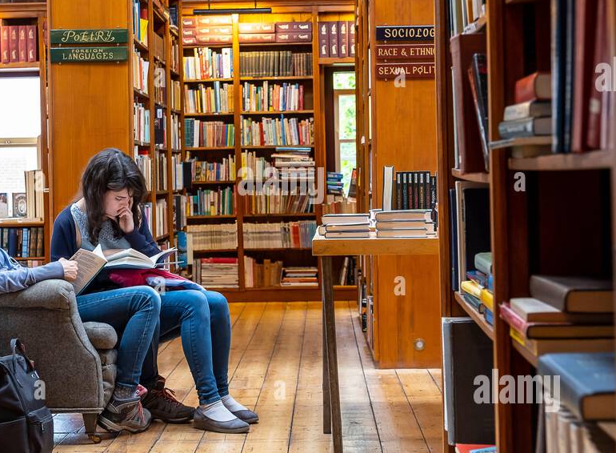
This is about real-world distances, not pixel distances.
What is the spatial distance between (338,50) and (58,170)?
12.0 feet

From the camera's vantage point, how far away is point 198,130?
27.8 feet

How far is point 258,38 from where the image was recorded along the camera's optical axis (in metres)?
8.44

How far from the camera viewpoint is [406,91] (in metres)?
5.31

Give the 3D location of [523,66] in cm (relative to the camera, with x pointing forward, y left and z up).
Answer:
(179, -42, 31)

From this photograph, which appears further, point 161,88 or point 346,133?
point 346,133

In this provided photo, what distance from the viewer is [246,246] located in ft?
27.5

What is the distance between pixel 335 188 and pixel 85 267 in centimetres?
472

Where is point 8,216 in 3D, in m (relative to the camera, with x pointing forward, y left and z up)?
(7.57, 2.50, 0.08)

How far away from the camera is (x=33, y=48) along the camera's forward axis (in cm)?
822

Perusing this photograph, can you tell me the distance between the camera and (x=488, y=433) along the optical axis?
7.75 feet

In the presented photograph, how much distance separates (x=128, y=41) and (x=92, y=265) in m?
2.18

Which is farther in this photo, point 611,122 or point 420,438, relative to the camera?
point 420,438

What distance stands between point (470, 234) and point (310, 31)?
6.40 m

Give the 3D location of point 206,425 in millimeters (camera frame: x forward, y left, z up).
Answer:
(3940, 436, -856)

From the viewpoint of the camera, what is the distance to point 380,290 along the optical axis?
17.3ft

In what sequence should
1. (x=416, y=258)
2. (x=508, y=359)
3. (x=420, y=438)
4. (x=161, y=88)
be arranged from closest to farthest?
(x=508, y=359), (x=420, y=438), (x=416, y=258), (x=161, y=88)

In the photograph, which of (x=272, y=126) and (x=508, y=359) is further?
(x=272, y=126)

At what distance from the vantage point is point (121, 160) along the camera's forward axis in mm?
4142

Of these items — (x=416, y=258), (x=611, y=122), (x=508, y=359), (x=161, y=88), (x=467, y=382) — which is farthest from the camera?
(x=161, y=88)

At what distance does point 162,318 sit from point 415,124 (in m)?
2.03

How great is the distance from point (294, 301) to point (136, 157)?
2.82 meters

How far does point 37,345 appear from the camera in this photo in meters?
3.67
